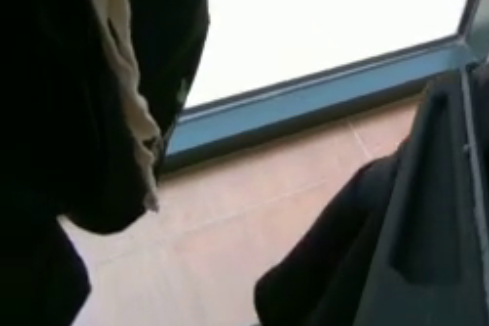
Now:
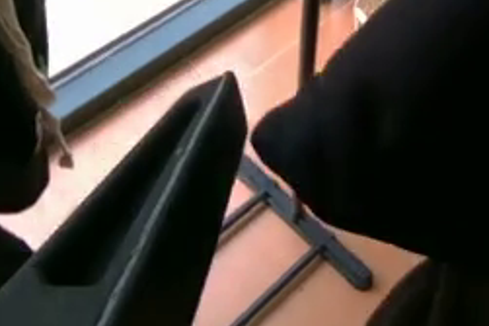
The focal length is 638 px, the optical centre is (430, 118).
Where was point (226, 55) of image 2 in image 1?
[387, 126]
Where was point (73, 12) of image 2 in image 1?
[263, 44]
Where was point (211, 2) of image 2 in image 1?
[391, 69]
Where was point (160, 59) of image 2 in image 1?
[326, 110]
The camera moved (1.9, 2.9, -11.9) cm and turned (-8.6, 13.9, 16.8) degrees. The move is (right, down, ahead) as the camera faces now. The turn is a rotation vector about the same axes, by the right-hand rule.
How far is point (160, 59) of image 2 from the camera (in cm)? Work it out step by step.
Same point in image 1: (326, 110)
Lens distortion: small
With the camera's turn undone = (326, 110) rotated by (8.6, -13.9, -16.8) degrees = (145, 67)
Parallax in x = 145 - 160 = -15 px
Pixels from centre = 145 - 430 = -285 px
Depth = (focal length * move right - pixels from centre * move ahead) / parallax = (638 * 1.9 - (-285) * (-11.9)) / (-15) = (1212.2 - 3391.5) / (-15) = -2179.3 / (-15) = 145.3 cm
